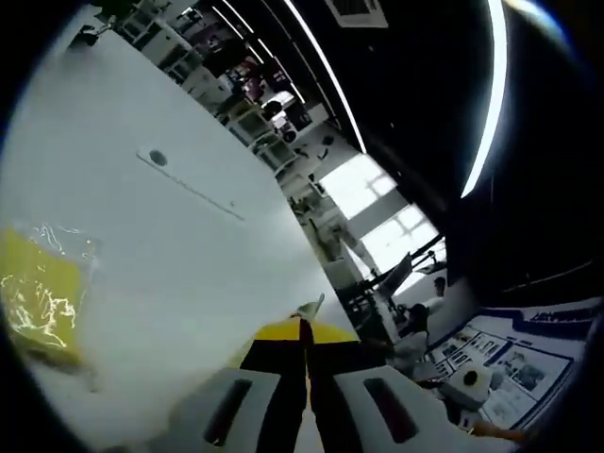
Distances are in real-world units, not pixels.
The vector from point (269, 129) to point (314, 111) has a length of 4.25 m.
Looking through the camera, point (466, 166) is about 2.20 m away.
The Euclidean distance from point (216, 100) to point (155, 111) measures 2.64 m.
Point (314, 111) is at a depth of 5.76 m.
